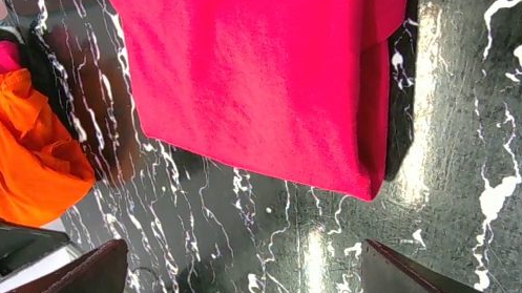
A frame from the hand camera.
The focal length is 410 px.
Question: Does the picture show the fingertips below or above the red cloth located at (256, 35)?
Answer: Below.

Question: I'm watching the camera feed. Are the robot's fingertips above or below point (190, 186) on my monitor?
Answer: Below.

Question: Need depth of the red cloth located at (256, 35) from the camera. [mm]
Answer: Approximately 216 millimetres.

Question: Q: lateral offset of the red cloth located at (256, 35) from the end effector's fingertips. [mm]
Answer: 8 millimetres right.

